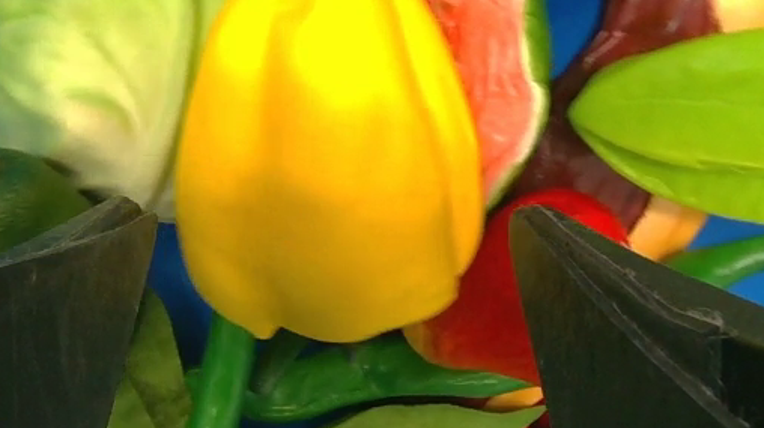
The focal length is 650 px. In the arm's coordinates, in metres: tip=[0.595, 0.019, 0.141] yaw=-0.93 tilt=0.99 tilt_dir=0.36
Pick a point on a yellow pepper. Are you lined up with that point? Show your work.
Yellow pepper: pixel (325, 147)
Spot straight below the gripper: (328, 208)
Gap right in the picture ≈ -0.004 m
Gap up in the picture ≈ 0.014 m
Picture right, in the arm's axes = (cos(yaw), sin(yaw)) = (cos(-0.93), sin(-0.93)) = (0.598, -0.802)
Picture up, in the arm's axes = (-sin(yaw), cos(yaw)) = (0.802, 0.598)
Move = gap right × picture right + gap up × picture up = -0.004 × (0.598, -0.802) + 0.014 × (0.802, 0.598) = (0.009, 0.012) m
Goal = tip + move = (0.595, 0.019) + (0.009, 0.012) = (0.604, 0.031) m
Length of the move = √(0.009² + 0.012²) = 0.015 m
Lined up (within 0.02 m)? 0.015 < 0.02, so yes
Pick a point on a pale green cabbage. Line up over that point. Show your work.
Pale green cabbage: pixel (69, 56)
Spot straight below the gripper: (328, 208)
Gap right in the picture ≈ -0.056 m
Gap up in the picture ≈ 0.038 m
Picture right, in the arm's axes = (cos(yaw), sin(yaw)) = (cos(-0.93), sin(-0.93)) = (0.598, -0.802)
Picture up, in the arm's axes = (-sin(yaw), cos(yaw)) = (0.802, 0.598)
Move = gap right × picture right + gap up × picture up = -0.056 × (0.598, -0.802) + 0.038 × (0.802, 0.598) = (-0.003, 0.068) m
Goal = tip + move = (0.595, 0.019) + (-0.003, 0.068) = (0.592, 0.087) m
Length of the move = √((-0.003)² + 0.068²) = 0.068 m
Lined up before the move (within 0.02 m)? 0.068 ≥ 0.02, so no
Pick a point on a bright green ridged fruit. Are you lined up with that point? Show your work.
Bright green ridged fruit: pixel (760, 108)
Spot straight below the gripper: (328, 208)
Gap right in the picture ≈ 0.109 m
Gap up in the picture ≈ 0.026 m
Picture right, in the arm's axes = (cos(yaw), sin(yaw)) = (cos(-0.93), sin(-0.93)) = (0.598, -0.802)
Picture up, in the arm's axes = (-sin(yaw), cos(yaw)) = (0.802, 0.598)
Move = gap right × picture right + gap up × picture up = 0.109 × (0.598, -0.802) + 0.026 × (0.802, 0.598) = (0.086, -0.072) m
Goal = tip + move = (0.595, 0.019) + (0.086, -0.072) = (0.681, -0.053) m
Length of the move = √(0.086² + (-0.072)²) = 0.112 m
Lined up (within 0.02 m)? 0.112 ≥ 0.02, so no
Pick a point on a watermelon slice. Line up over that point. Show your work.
Watermelon slice: pixel (489, 27)
Spot straight below the gripper: (328, 208)
Gap right in the picture ≈ 0.056 m
Gap up in the picture ≈ 0.050 m
Picture right, in the arm's axes = (cos(yaw), sin(yaw)) = (cos(-0.93), sin(-0.93)) = (0.598, -0.802)
Picture up, in the arm's axes = (-sin(yaw), cos(yaw)) = (0.802, 0.598)
Move = gap right × picture right + gap up × picture up = 0.056 × (0.598, -0.802) + 0.050 × (0.802, 0.598) = (0.074, -0.015) m
Goal = tip + move = (0.595, 0.019) + (0.074, -0.015) = (0.669, 0.004) m
Length of the move = √(0.074² + (-0.015)²) = 0.076 m
Lined up before the move (within 0.02 m)? 0.076 ≥ 0.02, so no
